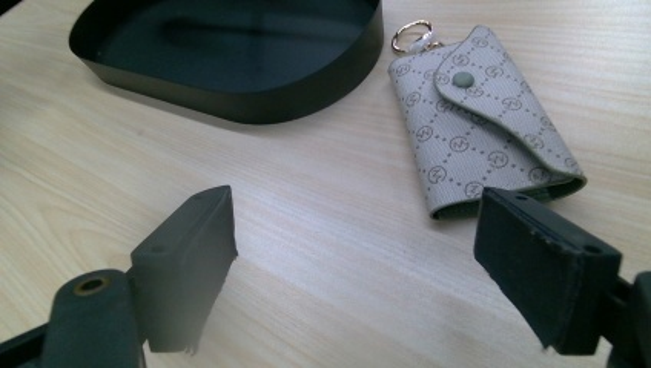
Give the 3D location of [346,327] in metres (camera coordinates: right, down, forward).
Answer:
(0.009, 0.063, 0.146)

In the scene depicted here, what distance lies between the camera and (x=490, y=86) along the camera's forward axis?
0.539 feet

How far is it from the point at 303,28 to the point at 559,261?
25.1cm

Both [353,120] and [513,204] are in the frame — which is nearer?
[513,204]

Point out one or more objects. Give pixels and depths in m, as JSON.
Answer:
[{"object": "tray", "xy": [254, 108], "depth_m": 0.209}, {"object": "pouch", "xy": [482, 115], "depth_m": 0.153}]

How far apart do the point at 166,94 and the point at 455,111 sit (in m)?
0.20

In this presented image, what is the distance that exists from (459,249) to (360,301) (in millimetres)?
52

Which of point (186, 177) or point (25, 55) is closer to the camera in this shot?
point (186, 177)

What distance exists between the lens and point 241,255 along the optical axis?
0.577 feet

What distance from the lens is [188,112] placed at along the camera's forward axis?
9.71 inches

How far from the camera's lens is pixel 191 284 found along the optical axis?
70 millimetres

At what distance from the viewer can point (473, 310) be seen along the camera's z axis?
5.46 inches

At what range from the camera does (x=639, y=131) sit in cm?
16.2

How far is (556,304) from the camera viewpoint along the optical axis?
68 millimetres

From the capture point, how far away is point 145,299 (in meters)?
0.07

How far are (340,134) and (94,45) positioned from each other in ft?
0.92

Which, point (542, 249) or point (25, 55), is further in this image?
point (25, 55)

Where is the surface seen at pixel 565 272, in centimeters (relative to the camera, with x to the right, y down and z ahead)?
(4.8, 1.8, 6.6)
